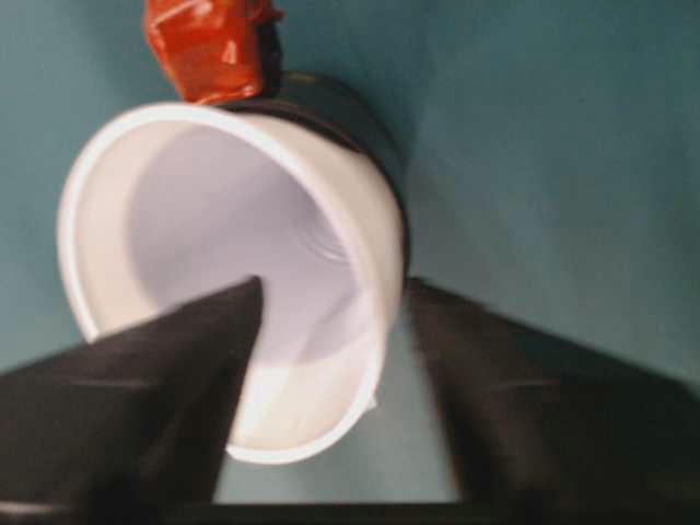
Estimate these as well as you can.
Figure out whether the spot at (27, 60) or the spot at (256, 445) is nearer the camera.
the spot at (256, 445)

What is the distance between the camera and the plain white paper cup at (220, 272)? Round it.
approx. 7 inches

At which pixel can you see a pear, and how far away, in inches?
not found

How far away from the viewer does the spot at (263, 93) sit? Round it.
approx. 6 inches

